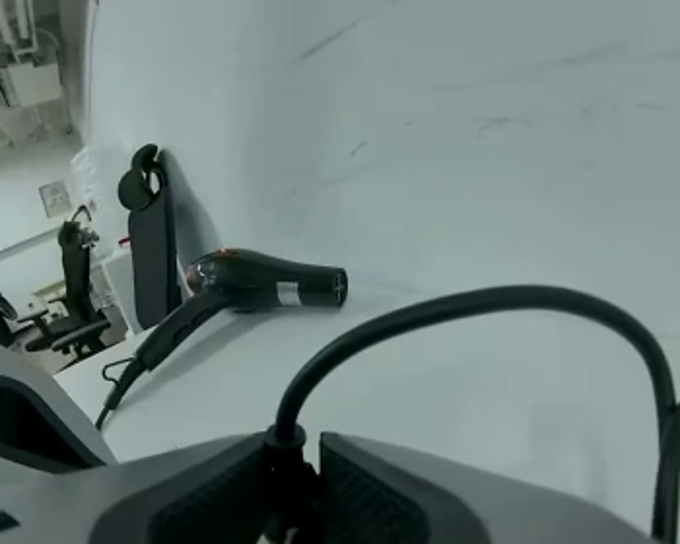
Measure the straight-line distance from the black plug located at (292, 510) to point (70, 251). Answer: about 243.3 centimeters
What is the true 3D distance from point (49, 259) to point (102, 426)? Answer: about 474.7 centimeters
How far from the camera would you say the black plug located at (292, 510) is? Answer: about 9.0 centimeters
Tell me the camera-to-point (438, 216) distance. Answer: about 29.7 centimeters
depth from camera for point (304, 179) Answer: about 41.8 centimeters
